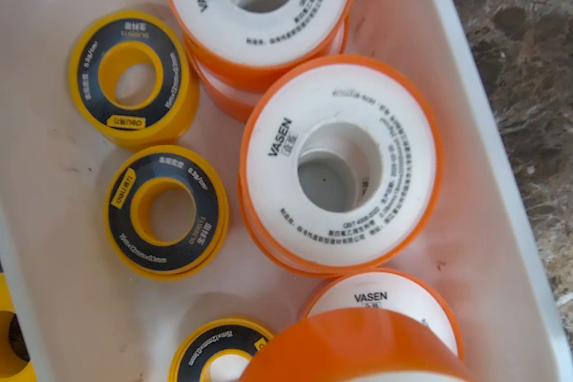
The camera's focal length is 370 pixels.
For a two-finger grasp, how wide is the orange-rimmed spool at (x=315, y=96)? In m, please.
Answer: About 0.072 m.
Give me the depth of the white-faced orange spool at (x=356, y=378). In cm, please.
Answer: About 7.1 cm.
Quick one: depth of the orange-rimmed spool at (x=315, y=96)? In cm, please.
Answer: About 13.2 cm.
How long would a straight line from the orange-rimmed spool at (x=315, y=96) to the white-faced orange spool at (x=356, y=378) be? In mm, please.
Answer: About 95 mm.
